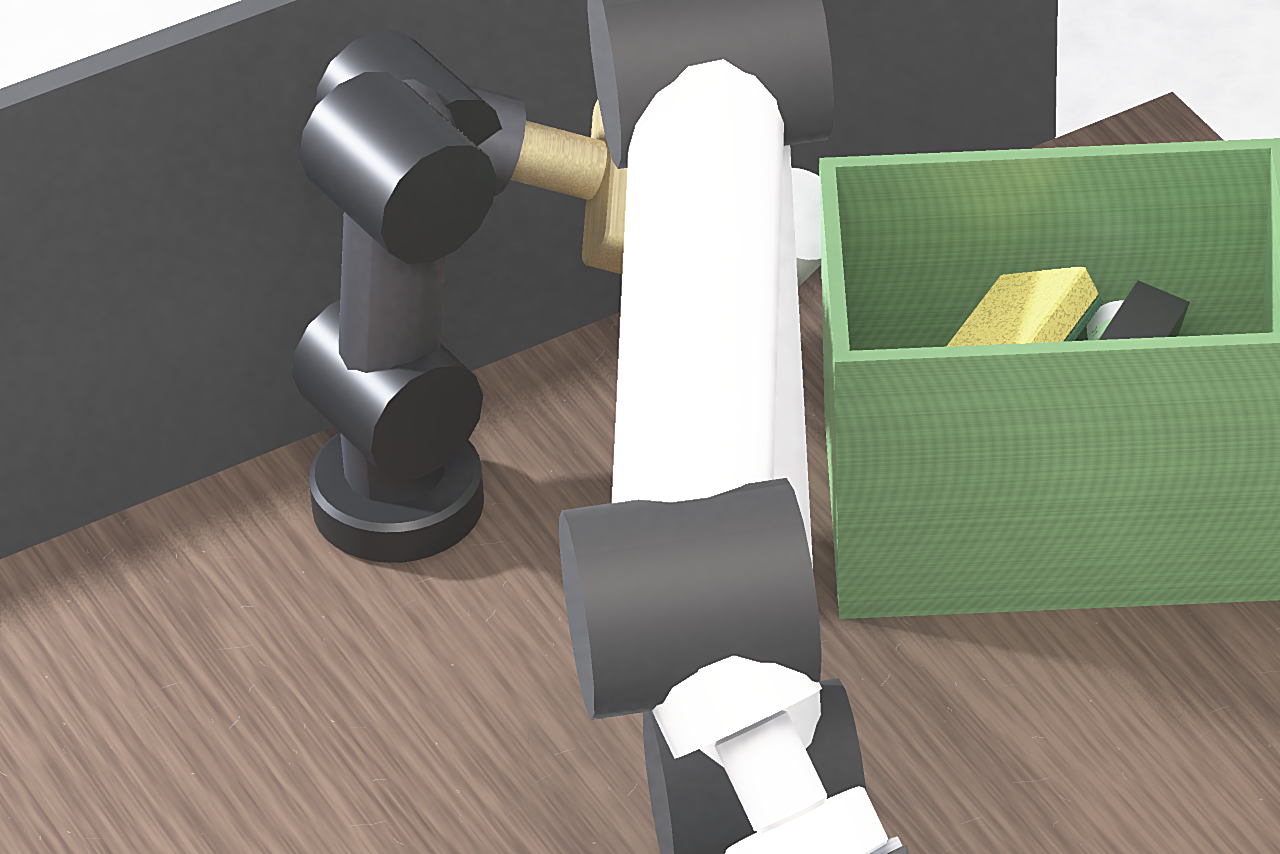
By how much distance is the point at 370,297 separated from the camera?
349.5 cm

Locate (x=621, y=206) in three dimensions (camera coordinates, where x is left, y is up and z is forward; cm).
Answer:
(1.2, 14.6, 364.1)

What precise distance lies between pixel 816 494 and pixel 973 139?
56.1cm

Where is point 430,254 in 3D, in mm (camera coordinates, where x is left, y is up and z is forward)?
(131, 108, 3462)

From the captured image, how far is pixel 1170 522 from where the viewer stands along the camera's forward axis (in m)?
3.50

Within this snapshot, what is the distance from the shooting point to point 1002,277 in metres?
3.58

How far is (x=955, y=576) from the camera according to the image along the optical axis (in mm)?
3531

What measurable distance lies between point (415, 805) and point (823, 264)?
445 mm

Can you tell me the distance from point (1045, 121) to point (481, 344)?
1.585ft

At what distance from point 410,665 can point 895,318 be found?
0.40 meters

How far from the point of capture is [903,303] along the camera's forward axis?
3.63 meters

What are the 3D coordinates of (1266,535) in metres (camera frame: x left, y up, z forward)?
(-0.399, -0.069, 3.513)

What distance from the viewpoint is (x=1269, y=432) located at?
3.45 m

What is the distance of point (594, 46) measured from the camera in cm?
300.8

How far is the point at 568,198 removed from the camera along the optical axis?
12.930 feet

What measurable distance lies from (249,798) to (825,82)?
74.2 centimetres

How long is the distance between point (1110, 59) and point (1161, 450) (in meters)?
1.55

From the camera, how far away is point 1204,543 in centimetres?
351.6
